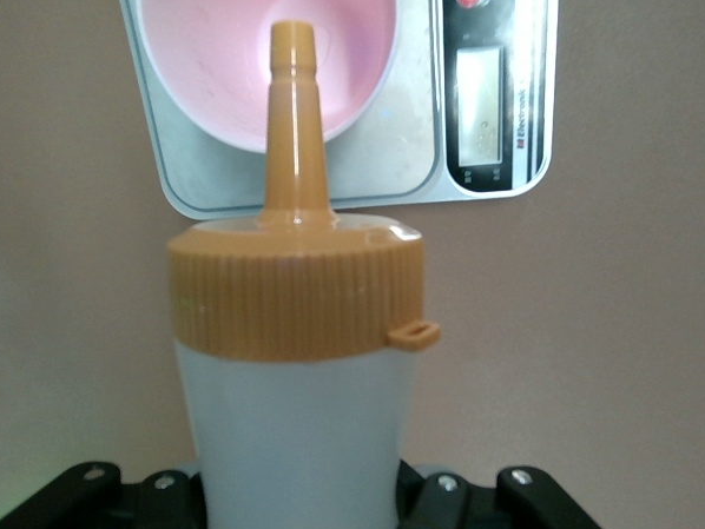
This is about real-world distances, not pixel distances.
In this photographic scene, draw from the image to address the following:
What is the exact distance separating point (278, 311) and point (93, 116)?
10.26 inches

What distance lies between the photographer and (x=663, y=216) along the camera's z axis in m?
0.250

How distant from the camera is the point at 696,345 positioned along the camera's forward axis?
27.0 centimetres

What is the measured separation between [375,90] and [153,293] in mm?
206

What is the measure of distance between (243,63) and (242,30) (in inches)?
0.54

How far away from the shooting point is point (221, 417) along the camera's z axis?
0.266ft

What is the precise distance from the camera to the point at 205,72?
16.0cm

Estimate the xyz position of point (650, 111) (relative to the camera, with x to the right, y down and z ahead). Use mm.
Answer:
(154, -79, 235)

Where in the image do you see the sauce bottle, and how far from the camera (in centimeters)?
(295, 389), 7.6 centimeters

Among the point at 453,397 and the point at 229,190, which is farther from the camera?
the point at 453,397

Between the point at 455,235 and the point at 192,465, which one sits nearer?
the point at 192,465

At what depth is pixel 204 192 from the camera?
24.0 cm

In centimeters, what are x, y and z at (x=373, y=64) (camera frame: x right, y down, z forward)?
(0.9, -8.7, 19.9)

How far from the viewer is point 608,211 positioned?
253 mm

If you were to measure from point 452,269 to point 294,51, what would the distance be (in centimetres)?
19.9

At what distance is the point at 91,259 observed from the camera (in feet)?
0.981

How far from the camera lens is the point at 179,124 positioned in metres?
0.230
